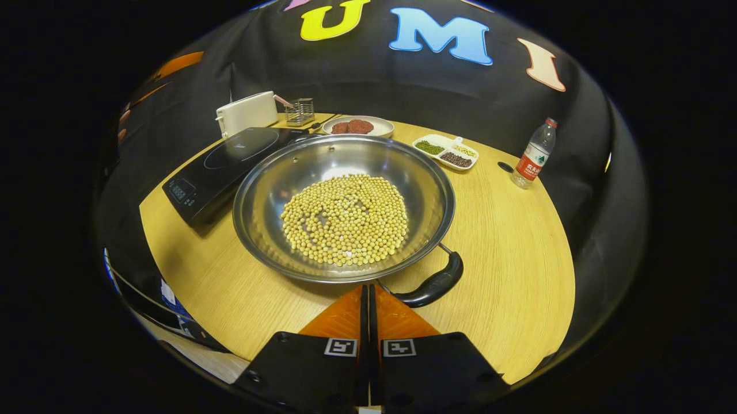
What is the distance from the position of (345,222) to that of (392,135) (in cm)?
39.6

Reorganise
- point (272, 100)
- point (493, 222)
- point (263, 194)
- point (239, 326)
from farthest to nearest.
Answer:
point (272, 100)
point (493, 222)
point (263, 194)
point (239, 326)

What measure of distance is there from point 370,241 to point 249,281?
0.169 metres

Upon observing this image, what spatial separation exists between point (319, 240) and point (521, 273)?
308mm

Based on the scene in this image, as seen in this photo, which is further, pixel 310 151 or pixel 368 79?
pixel 368 79

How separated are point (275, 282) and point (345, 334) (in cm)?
15.0

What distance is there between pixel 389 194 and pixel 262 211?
7.42 inches

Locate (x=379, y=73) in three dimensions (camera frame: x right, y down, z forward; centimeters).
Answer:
(3.2, -56.2, 49.0)

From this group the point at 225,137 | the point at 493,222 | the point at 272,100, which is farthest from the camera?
the point at 272,100

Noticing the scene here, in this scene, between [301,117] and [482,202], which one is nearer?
[482,202]

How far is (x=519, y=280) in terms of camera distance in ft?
0.626

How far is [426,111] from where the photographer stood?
1.791ft

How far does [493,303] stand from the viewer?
17.3 cm

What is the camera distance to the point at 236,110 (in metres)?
0.382

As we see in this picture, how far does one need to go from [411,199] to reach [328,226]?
4.94 inches

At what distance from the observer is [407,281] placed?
0.667 feet

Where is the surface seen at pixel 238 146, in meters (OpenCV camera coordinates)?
(-0.311, -0.175, 0.331)

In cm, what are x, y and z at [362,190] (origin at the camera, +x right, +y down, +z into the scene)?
(-1.2, -3.7, 28.7)

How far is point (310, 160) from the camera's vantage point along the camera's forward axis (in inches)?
11.33

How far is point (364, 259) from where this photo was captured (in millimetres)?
212

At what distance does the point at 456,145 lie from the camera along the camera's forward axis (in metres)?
0.462

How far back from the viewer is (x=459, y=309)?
17.4 centimetres

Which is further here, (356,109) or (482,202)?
(356,109)
